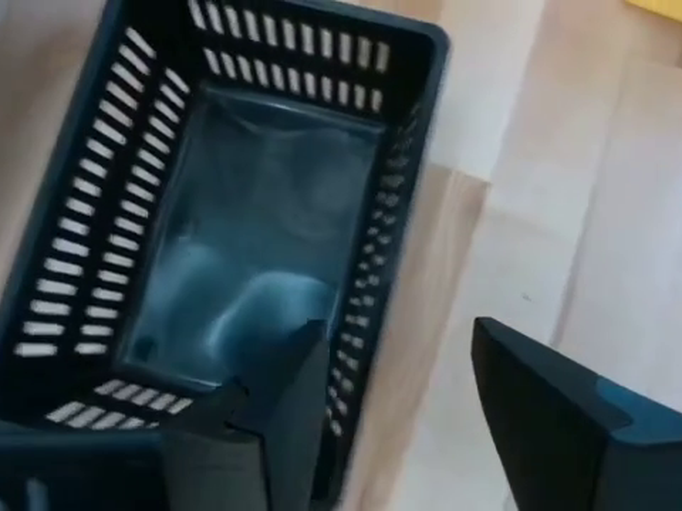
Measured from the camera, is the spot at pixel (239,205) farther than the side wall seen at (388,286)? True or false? True
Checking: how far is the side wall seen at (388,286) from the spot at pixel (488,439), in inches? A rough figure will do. 4 inches or so.
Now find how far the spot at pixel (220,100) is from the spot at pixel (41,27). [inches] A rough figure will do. Roughly 4 inches in a straight line.
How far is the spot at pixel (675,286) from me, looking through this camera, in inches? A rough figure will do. Roughly 7 inches.
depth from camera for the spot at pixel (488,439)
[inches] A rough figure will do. I'd say 7 inches.
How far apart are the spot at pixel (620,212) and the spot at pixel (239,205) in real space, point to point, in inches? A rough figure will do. Around 6 inches.
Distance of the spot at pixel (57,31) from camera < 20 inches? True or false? True
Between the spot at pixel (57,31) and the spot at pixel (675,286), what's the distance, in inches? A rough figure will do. Approximately 12 inches.
